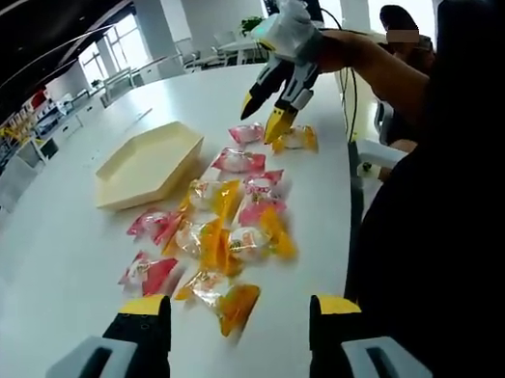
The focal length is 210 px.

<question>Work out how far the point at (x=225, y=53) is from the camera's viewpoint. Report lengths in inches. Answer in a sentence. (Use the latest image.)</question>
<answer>Relative to the camera, the point at (x=225, y=53) sits at a depth of 85.8 inches.</answer>
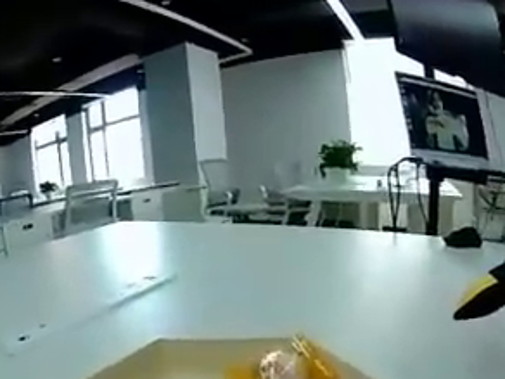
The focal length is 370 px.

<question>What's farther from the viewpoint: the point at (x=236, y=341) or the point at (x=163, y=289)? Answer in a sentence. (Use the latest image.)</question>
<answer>Of the point at (x=236, y=341) and the point at (x=163, y=289), the one with the larger depth is the point at (x=163, y=289).</answer>
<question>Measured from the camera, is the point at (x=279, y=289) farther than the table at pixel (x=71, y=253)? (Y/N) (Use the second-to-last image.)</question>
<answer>N</answer>
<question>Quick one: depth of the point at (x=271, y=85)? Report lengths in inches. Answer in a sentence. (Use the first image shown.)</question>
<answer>The point at (x=271, y=85) sits 11.7 inches from the camera.</answer>
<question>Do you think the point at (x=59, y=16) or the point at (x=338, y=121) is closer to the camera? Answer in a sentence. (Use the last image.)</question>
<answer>When the point at (x=59, y=16) and the point at (x=338, y=121) are compared by distance to the camera, the closer is the point at (x=59, y=16).</answer>
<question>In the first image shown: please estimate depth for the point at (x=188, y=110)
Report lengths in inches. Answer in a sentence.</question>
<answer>The estimated depth of the point at (x=188, y=110) from the camera is 18.9 inches.</answer>
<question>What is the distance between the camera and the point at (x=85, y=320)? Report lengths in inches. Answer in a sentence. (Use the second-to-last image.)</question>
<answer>The point at (x=85, y=320) is at a depth of 5.5 inches.</answer>
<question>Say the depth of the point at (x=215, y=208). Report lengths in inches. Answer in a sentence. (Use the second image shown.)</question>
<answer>The range from the camera to the point at (x=215, y=208) is 138.1 inches.</answer>
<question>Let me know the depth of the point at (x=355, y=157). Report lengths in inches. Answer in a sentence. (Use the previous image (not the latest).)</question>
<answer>The point at (x=355, y=157) has a depth from the camera of 15.6 inches.</answer>
